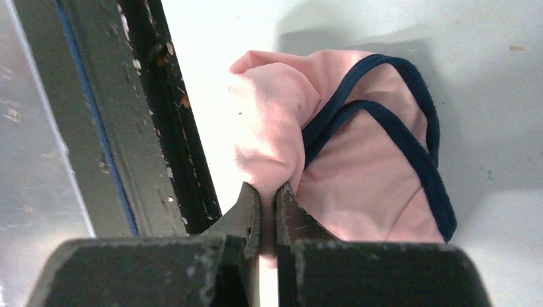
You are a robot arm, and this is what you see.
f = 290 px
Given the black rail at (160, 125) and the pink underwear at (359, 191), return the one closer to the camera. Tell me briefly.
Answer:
The pink underwear is nearer the lens.
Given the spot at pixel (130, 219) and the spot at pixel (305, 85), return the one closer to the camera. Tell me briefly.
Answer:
The spot at pixel (305, 85) is nearer the lens.
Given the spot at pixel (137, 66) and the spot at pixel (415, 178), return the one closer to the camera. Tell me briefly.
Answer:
The spot at pixel (415, 178) is nearer the lens.
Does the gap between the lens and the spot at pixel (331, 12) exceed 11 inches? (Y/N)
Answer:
N
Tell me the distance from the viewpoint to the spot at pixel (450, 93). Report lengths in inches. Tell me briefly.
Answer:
Roughly 4.5 inches from the viewpoint.
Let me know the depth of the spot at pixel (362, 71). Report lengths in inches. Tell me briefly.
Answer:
Around 4.7 inches.
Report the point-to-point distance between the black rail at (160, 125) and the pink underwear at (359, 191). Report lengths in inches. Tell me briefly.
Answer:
Estimated: 5.6 inches.
